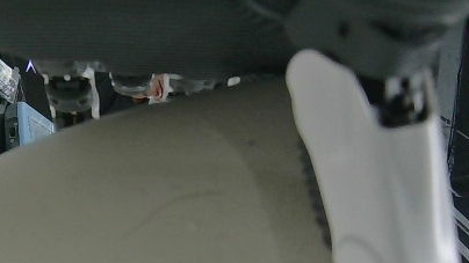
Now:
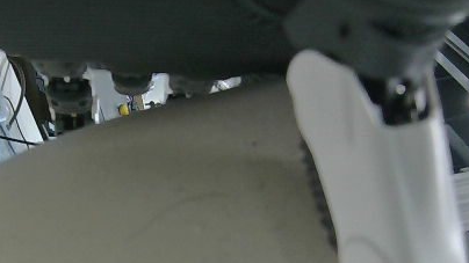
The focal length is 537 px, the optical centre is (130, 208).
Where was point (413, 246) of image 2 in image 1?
moved
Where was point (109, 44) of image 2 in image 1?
on the gripper
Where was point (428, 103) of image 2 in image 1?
on the gripper
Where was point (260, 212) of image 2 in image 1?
moved
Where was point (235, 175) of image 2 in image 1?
moved
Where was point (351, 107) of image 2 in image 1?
on the gripper
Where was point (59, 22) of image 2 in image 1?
on the gripper
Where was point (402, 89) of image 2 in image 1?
on the gripper
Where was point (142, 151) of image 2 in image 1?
moved
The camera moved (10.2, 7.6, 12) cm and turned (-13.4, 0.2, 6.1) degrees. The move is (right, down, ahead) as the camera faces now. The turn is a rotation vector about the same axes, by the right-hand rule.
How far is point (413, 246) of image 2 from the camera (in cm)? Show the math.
Match in image 1: it moved, so can't triangulate
Depth ≈ 7.5 cm
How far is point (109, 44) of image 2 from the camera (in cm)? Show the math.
Match in image 1: it moves with the camera, so can't triangulate
Depth ≈ 8.9 cm
